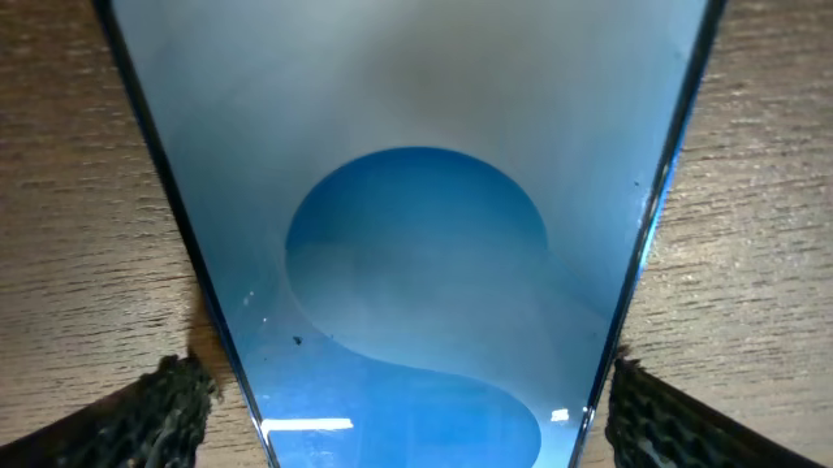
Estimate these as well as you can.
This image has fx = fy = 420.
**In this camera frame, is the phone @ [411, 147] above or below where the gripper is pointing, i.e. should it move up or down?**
up

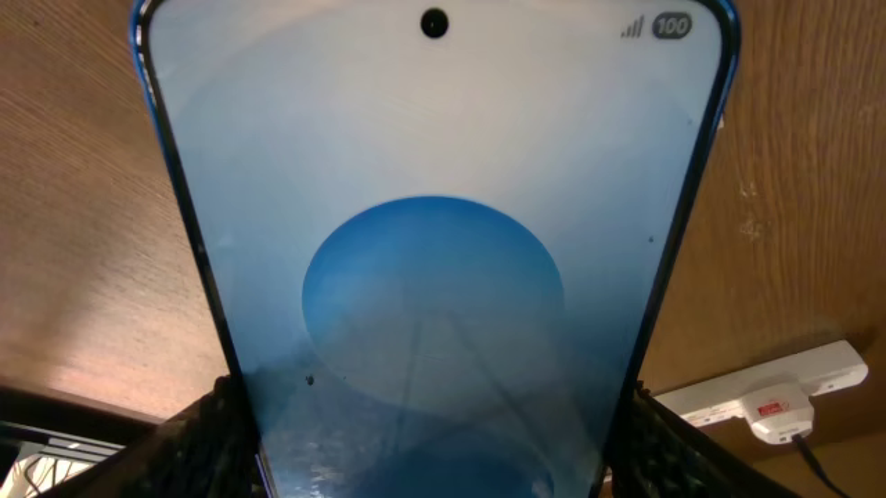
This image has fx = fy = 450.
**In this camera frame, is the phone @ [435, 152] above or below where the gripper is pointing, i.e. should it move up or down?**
up

